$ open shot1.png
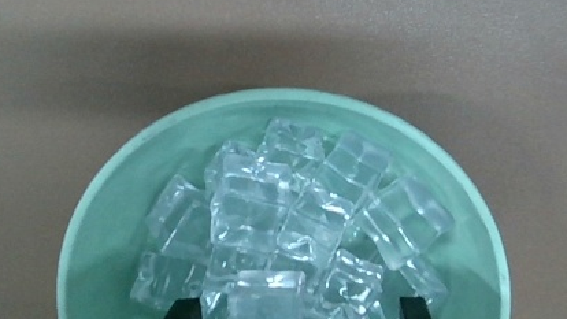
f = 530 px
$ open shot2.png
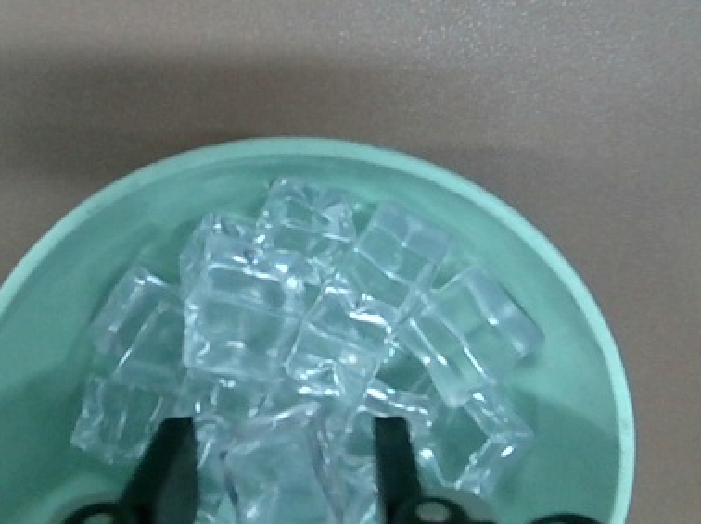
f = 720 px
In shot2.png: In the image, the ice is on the right.
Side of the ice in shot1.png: right.
